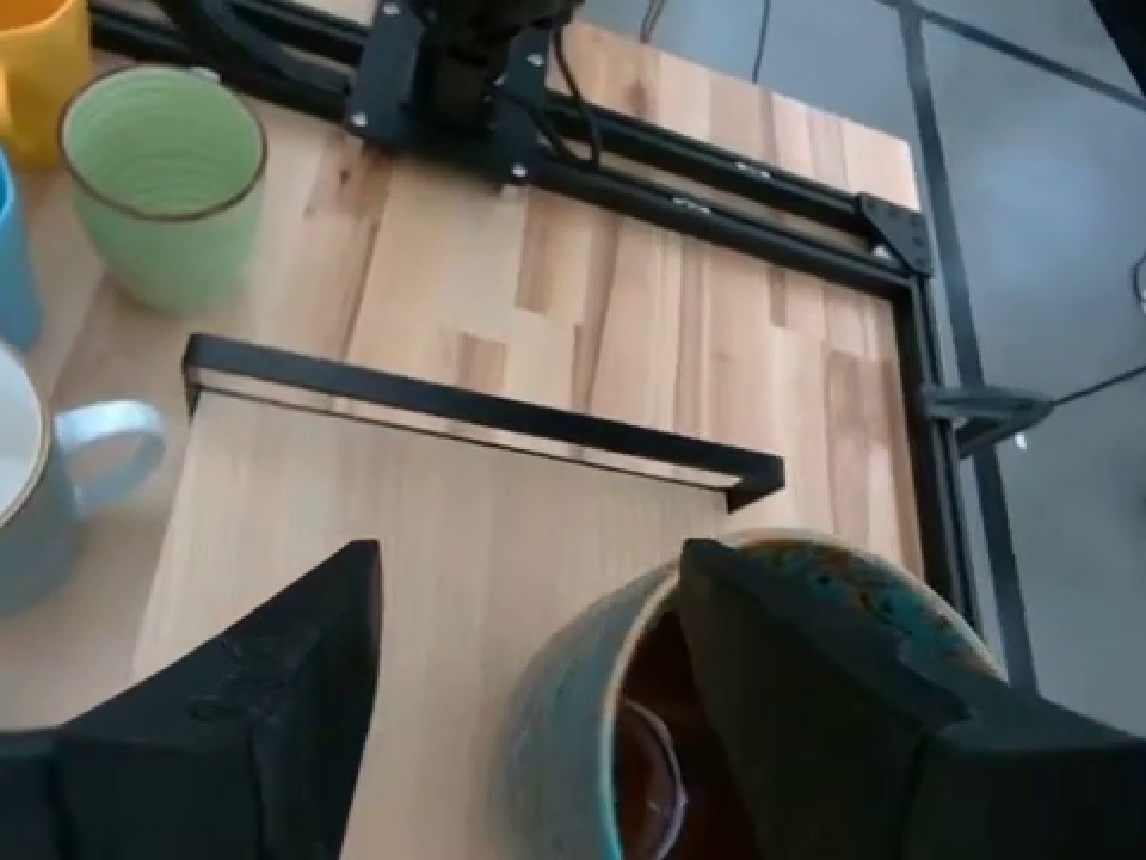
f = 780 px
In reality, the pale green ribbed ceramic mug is 0.083 meters wide.
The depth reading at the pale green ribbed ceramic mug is 0.365 meters.
